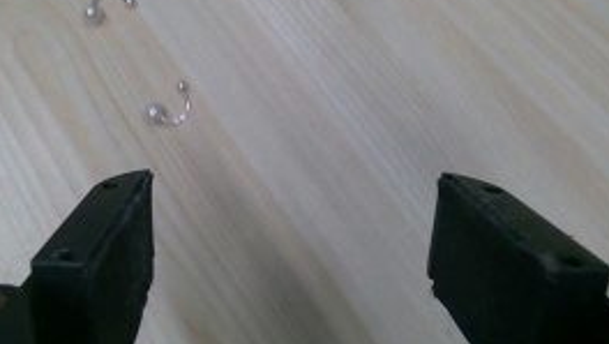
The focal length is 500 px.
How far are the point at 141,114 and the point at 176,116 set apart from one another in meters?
0.011

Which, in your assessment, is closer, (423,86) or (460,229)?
(460,229)

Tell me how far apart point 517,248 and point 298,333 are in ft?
0.250

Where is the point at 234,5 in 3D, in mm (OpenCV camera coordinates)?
(-23, -53, 159)

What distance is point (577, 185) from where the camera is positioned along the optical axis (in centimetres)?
15.7

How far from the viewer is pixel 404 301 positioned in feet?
0.469

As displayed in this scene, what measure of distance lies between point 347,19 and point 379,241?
0.070 m

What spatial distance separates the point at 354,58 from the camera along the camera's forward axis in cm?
15.9

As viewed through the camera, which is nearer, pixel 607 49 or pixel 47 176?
pixel 47 176

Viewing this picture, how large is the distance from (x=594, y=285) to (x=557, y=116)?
0.104 metres

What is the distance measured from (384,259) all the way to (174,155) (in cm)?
6.7

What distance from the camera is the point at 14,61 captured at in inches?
5.76

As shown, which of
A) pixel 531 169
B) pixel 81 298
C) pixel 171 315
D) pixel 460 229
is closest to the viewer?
pixel 81 298

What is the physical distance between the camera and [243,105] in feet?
0.495

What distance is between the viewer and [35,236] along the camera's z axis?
0.134 metres

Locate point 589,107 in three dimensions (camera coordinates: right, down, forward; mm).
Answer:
(86, -20, 164)

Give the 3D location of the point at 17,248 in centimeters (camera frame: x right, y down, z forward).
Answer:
(-8.1, 2.2, 13.3)

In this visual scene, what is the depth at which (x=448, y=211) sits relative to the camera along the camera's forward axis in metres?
0.096

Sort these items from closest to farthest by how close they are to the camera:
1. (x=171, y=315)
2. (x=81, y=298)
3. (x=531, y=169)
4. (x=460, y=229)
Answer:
1. (x=81, y=298)
2. (x=460, y=229)
3. (x=171, y=315)
4. (x=531, y=169)

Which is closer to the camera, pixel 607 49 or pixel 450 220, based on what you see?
pixel 450 220

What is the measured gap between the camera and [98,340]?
6.5 centimetres

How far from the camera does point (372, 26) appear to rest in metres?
0.162

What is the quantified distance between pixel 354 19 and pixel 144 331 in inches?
4.45
